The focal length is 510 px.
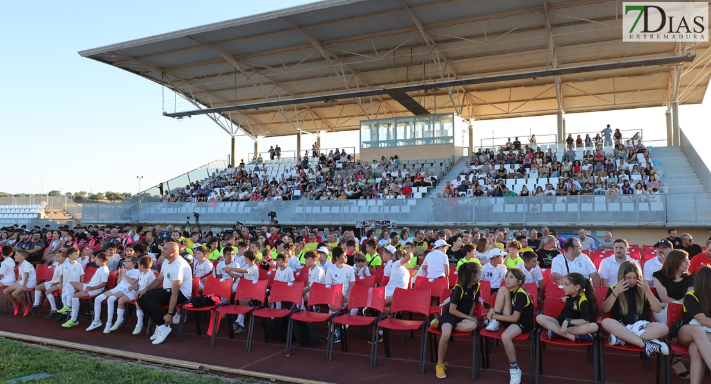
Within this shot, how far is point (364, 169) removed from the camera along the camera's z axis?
1063 inches

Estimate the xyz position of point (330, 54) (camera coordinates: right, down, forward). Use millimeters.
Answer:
(-1224, -6850, 25234)

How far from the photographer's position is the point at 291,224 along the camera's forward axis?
20594 millimetres

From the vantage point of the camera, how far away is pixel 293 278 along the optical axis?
330 inches

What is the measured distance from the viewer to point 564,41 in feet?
76.3

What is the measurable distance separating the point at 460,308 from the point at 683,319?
2.28 meters

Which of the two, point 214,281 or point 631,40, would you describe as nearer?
point 214,281

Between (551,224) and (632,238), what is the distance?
2.39 meters

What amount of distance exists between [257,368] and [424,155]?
2489 centimetres

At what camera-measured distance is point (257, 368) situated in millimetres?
6199

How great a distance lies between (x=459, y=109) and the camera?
32.8 meters

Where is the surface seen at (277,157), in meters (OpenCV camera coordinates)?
(-5.69, -2.53, 36.84)

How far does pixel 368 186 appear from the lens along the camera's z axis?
23.6 metres

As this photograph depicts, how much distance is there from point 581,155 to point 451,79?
829 centimetres

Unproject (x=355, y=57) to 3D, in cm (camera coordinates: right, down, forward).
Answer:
(-2, -689, 2598)

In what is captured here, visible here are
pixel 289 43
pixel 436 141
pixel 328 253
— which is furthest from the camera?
pixel 436 141

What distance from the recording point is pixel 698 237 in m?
15.1

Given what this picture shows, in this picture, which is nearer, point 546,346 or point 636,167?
point 546,346

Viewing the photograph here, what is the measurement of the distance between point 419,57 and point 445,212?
35.8 ft

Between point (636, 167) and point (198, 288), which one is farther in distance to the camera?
point (636, 167)

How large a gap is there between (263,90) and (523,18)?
46.7 ft

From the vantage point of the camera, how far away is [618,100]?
3111cm

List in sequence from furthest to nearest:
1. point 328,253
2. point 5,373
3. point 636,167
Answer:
1. point 636,167
2. point 328,253
3. point 5,373
